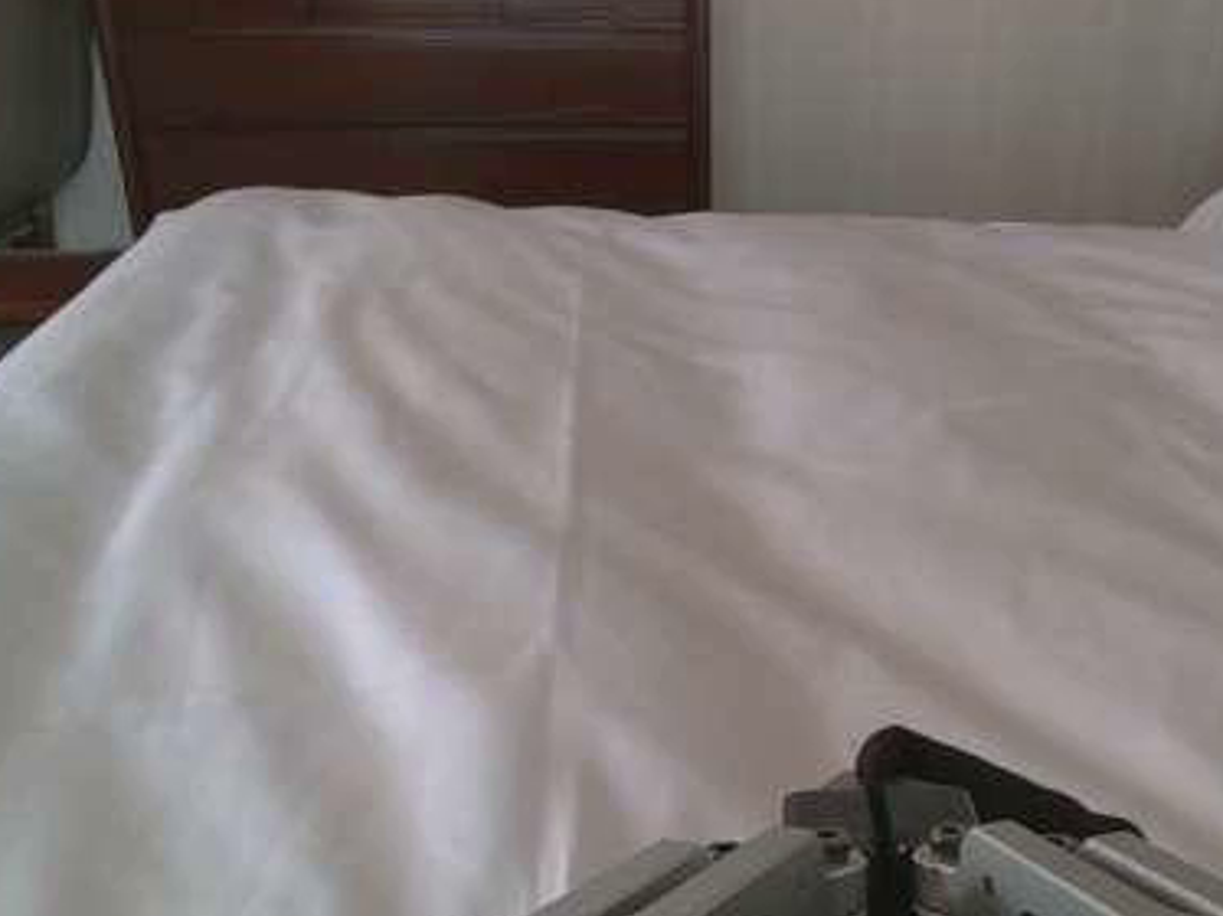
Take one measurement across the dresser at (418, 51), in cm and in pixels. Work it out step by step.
Physical span: about 114.1 cm
Edges: (104, 61), (705, 42)
Span in pixels = sqrt((705 - 104)^2 + (61 - 42)^2) = 601 px
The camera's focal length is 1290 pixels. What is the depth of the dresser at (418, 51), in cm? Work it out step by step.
Distance = focal length * physical span / span in pixels = 1290 * 114.1 / 601 = 244.9 cm
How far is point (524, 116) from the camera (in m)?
2.553
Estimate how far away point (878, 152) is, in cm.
316.1
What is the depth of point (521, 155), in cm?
258.0
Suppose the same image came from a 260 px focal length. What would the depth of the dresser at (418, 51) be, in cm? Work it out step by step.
Distance = focal length * physical span / span in pixels = 260 * 114.1 / 601 = 49.4 cm
